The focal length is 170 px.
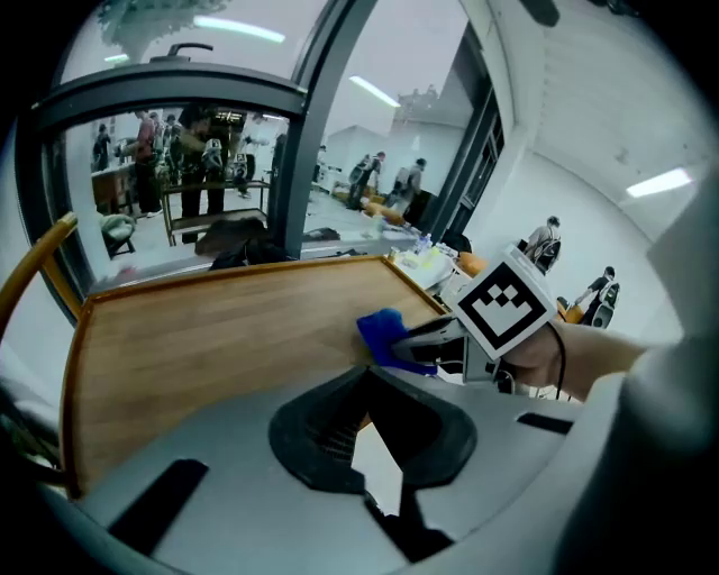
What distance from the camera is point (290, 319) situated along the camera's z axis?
0.784 ft

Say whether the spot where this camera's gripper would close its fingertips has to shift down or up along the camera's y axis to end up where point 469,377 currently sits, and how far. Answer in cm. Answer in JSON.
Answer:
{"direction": "down", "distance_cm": 3.8}

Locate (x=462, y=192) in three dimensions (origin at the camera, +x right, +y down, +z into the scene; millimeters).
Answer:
(1045, -972, 1512)

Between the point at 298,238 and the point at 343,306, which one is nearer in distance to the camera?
the point at 343,306

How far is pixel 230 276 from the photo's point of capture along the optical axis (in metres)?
0.247

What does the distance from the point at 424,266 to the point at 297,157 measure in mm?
1122

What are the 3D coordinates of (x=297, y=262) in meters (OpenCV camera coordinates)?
(-0.134, -0.045, 0.327)

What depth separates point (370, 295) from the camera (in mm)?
339

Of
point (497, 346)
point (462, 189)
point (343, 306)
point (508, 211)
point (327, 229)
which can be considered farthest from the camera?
point (508, 211)

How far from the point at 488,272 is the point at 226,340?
0.967 feet

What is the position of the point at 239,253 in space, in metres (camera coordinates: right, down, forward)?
(-0.410, -0.103, 0.485)

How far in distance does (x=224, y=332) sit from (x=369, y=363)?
20.3 cm

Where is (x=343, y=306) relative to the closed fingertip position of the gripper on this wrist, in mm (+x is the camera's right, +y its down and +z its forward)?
(-43, -15, 185)

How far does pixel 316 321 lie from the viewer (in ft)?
0.828

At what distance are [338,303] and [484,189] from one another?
2.840m

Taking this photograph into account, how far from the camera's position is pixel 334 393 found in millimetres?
71

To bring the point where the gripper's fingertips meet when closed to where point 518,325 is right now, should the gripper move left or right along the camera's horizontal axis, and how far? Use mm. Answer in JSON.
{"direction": "right", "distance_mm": 111}

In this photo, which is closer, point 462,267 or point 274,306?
point 274,306

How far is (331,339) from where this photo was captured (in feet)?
0.779

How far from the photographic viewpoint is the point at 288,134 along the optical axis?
454 mm

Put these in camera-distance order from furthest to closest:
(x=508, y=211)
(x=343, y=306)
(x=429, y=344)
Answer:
1. (x=508, y=211)
2. (x=343, y=306)
3. (x=429, y=344)

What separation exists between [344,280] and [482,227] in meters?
2.711

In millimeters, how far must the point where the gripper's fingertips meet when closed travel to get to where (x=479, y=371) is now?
104

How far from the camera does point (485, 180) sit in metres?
1.856

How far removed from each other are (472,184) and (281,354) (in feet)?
8.256

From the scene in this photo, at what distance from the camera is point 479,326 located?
12.1 cm

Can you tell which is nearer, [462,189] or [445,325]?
[445,325]
